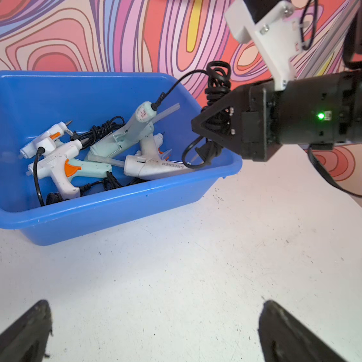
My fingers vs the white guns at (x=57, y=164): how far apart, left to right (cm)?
About 17.2 centimeters left.
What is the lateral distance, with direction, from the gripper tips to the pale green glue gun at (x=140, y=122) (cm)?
2.8 centimeters left to line up with the pale green glue gun at (x=140, y=122).
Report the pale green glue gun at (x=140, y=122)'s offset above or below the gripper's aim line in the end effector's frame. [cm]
You need 0.7 centimeters up.
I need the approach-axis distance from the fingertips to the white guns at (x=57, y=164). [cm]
About 30.3 centimeters.
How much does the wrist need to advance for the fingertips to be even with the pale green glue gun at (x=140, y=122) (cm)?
Estimated 37.2 centimeters.
